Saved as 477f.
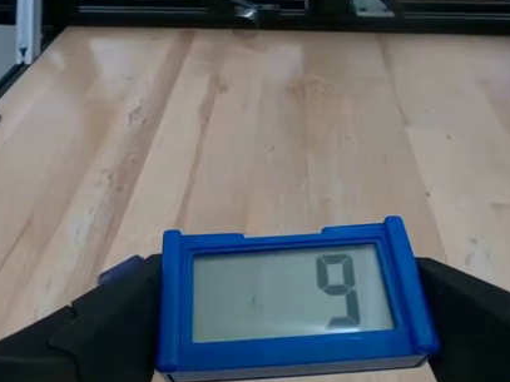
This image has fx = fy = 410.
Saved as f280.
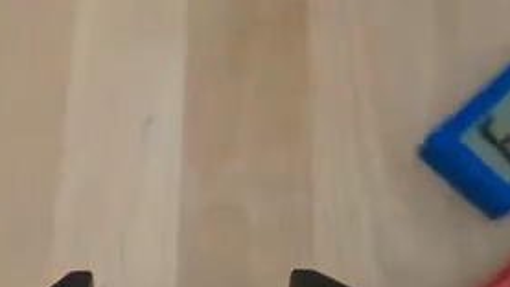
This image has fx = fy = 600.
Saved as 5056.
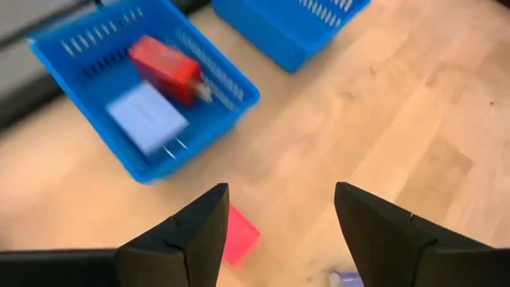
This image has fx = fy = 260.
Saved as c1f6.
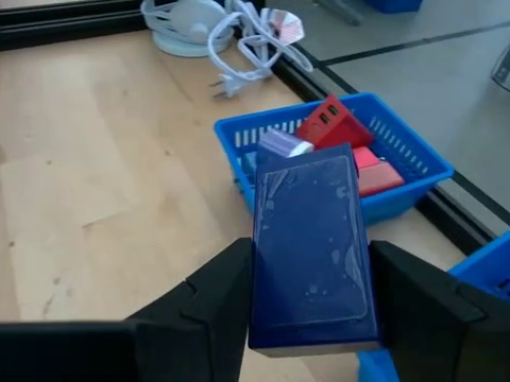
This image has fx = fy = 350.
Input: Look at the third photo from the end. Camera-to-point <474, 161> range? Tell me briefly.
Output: Its depth is about 20.8 cm.
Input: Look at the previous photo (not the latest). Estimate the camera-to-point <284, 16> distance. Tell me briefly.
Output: 31.4 cm, roughly.
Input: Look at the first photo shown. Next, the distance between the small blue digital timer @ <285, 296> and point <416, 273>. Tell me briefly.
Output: I'd say 3.1 cm.
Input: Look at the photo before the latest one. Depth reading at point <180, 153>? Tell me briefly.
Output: It's roughly 17.9 cm from the lens.
